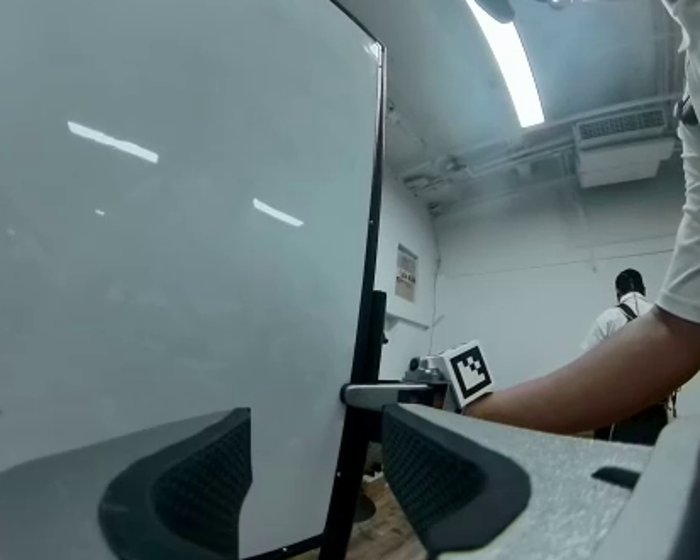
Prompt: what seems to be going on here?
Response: someone seems to be using a gripper with a black and white square marker on it at the edge of a big white panel, maybe to grab or move it.

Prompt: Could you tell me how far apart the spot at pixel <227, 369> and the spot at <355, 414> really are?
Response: Approximately 16.2 cm.

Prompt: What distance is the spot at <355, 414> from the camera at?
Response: Approximately 28.1 cm.

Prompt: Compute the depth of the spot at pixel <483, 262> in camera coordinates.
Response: Approximately 311.3 cm.

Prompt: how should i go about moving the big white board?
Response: hold it by the dark frame at its edge and move it slowly so it doesn't tip.

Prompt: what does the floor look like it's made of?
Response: it looks like wood, or something with a wood-look finish.

